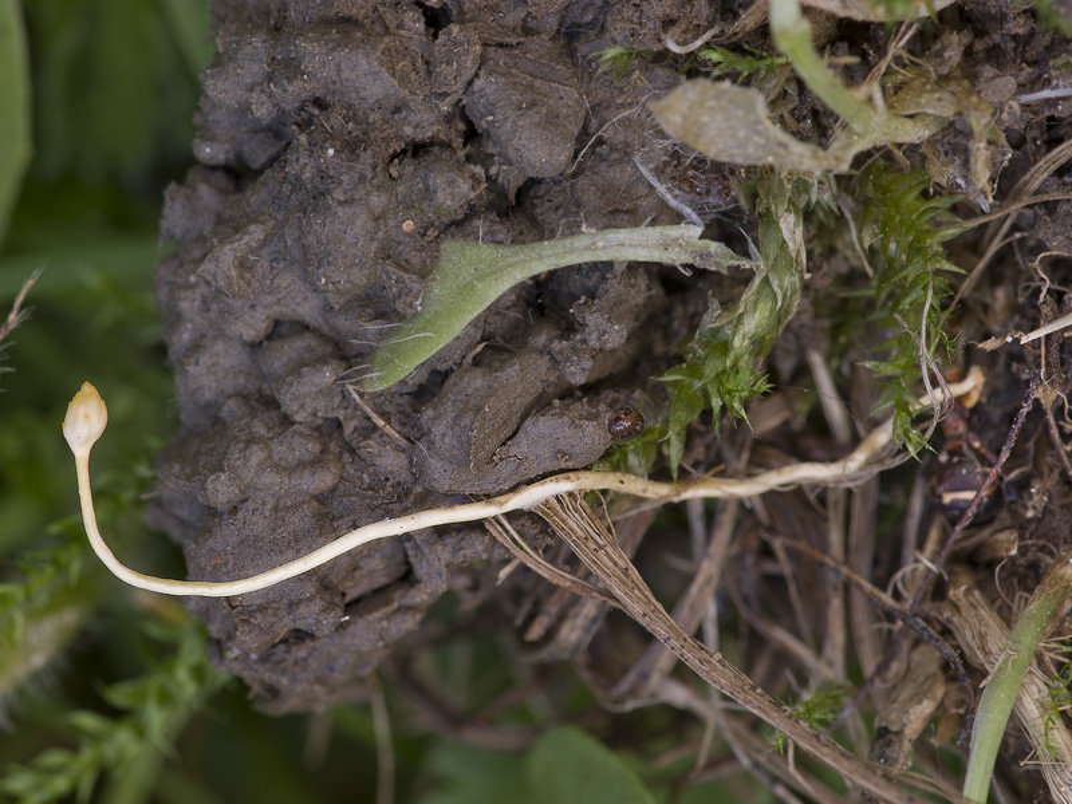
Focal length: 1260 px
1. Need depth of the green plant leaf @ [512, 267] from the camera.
Roughly 7.6 cm.
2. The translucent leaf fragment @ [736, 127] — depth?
6.9 cm.
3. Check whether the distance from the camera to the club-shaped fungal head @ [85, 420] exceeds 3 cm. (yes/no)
Yes.
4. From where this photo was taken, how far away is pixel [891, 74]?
Maybe 7.4 cm.
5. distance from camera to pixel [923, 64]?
Its depth is about 7.4 cm.
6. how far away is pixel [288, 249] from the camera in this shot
I'd say 7.8 cm.
